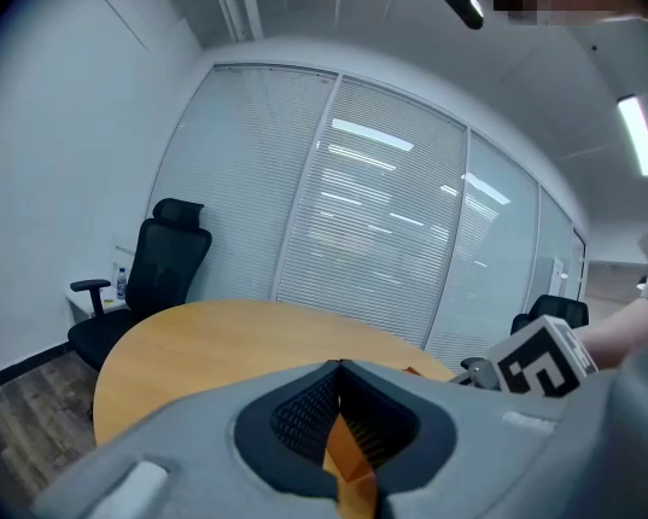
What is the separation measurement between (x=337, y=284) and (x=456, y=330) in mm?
1033

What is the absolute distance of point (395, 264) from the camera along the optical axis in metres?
1.135

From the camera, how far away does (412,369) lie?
1.189ft

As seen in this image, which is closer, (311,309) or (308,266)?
(311,309)

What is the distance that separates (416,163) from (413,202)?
301mm

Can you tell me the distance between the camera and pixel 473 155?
44.60 inches

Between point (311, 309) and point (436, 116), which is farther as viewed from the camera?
point (436, 116)

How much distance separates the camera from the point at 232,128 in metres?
1.095

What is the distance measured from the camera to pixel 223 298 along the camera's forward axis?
1.125 metres

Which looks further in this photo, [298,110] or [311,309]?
[298,110]

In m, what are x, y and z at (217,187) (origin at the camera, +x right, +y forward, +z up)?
(-0.708, 1.106, 0.480)

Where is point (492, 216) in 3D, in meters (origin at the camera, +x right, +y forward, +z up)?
(1.399, 1.147, 0.388)

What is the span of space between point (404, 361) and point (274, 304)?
65.2 cm

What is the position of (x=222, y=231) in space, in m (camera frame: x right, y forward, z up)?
(-0.656, 1.115, 0.187)

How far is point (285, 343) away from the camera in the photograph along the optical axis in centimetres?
53.6

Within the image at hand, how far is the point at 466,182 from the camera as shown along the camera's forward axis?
3.713ft

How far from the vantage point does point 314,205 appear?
1.115 meters

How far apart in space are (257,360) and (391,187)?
1.194m

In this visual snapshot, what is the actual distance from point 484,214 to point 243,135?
191.4 cm

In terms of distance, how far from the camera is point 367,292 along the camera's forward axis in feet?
3.719

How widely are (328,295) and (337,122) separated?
3.861 ft
